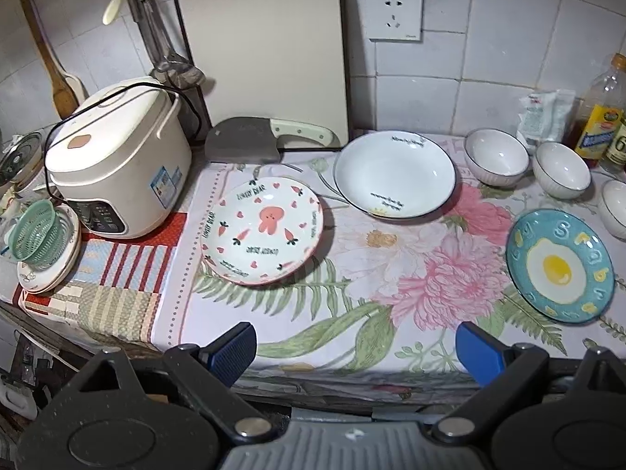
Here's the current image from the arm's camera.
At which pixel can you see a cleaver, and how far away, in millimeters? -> [256, 138], 600 millimetres
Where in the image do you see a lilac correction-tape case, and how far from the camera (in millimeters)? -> Not found.
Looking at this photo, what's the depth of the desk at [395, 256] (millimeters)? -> 515
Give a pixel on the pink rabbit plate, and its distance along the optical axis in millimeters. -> [263, 231], 548 millimetres
